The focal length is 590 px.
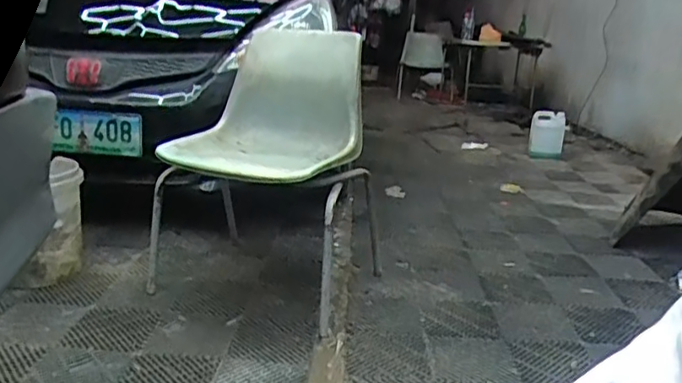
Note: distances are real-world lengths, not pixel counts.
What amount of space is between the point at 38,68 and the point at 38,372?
987 millimetres

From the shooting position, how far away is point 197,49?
1908 mm

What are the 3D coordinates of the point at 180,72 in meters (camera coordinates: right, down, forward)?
(-0.531, -0.391, 1.941)

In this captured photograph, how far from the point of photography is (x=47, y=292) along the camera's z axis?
1.60m

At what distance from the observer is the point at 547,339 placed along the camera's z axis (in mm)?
1514

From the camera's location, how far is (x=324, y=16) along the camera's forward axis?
2.30 meters

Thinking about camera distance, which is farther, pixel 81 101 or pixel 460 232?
pixel 460 232

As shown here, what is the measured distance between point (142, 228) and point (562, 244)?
1.50 meters

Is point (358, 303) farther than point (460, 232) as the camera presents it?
No

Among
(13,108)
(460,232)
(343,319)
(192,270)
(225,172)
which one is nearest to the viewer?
(13,108)

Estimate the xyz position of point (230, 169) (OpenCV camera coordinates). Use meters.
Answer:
(-0.262, -0.053, 1.401)

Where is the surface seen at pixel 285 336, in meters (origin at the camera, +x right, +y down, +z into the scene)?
(-0.140, 0.367, 1.490)

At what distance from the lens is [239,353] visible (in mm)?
1381

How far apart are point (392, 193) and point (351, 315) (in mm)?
1141

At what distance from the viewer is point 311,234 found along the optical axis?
198.8cm

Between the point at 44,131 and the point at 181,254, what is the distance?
1327 mm

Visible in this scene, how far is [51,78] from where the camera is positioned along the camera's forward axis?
5.995ft

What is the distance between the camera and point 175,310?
1.57m

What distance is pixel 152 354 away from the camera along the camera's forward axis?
135.2 centimetres

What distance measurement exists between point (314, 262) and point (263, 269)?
168 mm

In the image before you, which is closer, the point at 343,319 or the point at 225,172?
the point at 225,172

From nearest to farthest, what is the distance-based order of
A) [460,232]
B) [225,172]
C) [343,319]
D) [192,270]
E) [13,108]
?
[13,108] → [225,172] → [343,319] → [192,270] → [460,232]

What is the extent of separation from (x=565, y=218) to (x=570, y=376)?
124.3 cm
